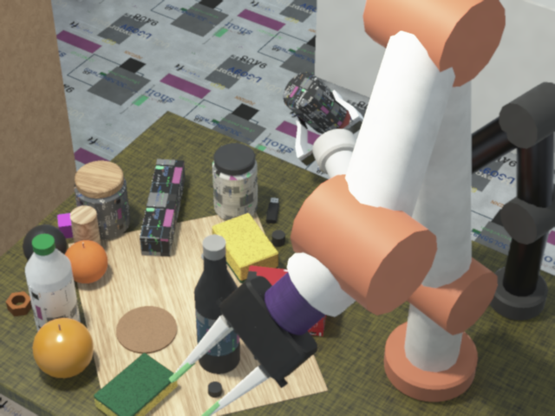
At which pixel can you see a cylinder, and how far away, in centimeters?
(85,224), 175.3 centimeters

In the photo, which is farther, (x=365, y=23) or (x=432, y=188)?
(x=432, y=188)

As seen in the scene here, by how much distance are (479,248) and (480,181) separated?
3.666 ft

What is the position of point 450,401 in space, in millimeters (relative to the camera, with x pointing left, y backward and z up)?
(-238, -1612, -267)

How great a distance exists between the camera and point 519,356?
5.481 feet

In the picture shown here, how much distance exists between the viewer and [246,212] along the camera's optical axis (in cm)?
185.2

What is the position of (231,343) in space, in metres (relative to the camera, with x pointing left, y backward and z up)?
(0.062, -1.607, -0.186)

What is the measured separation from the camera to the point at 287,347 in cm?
117.5

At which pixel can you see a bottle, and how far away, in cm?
(209, 312), 155.4 cm

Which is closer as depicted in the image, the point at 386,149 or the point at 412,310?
the point at 386,149

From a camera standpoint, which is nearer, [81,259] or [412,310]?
[412,310]

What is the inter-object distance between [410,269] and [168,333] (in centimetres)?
64.1

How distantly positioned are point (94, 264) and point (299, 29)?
180.6 centimetres

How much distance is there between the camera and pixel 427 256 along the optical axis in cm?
114.0

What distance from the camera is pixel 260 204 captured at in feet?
6.230

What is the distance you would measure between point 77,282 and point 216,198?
0.843 ft

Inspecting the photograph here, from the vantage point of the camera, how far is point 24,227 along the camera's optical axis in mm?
2292

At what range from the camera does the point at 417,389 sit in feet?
5.235

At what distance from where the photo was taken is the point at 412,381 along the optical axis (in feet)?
5.230
